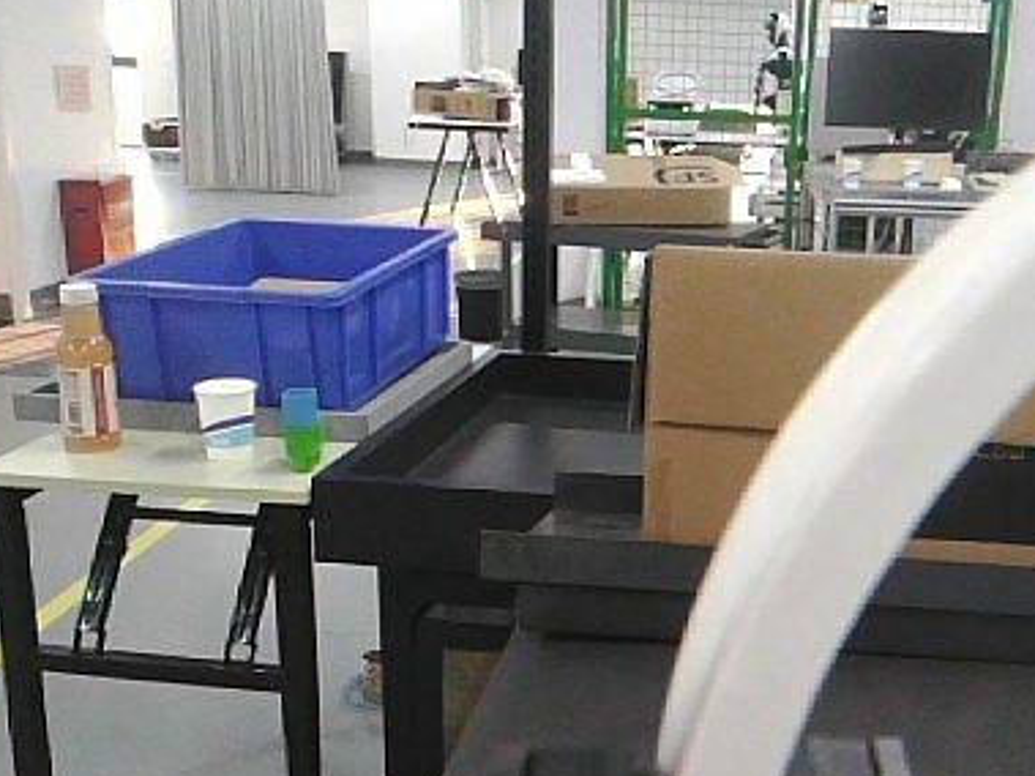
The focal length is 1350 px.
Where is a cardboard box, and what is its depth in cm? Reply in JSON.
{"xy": [678, 200], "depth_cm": 327.2}
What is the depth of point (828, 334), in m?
0.96
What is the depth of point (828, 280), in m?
0.96
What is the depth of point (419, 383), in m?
1.79
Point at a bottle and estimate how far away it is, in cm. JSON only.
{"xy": [83, 351], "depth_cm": 150.5}
